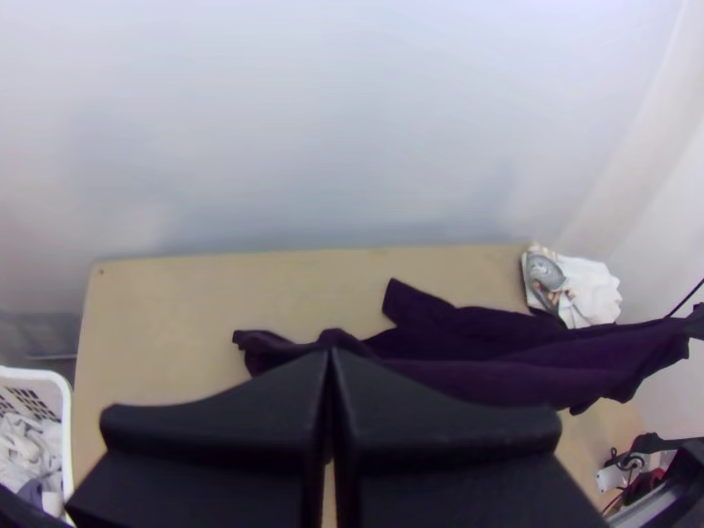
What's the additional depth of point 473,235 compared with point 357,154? 304 millimeters
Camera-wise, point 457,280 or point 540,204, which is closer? Point 457,280
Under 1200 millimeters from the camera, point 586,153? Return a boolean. True
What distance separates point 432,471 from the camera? 41 millimeters
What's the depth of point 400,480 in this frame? 40 millimeters
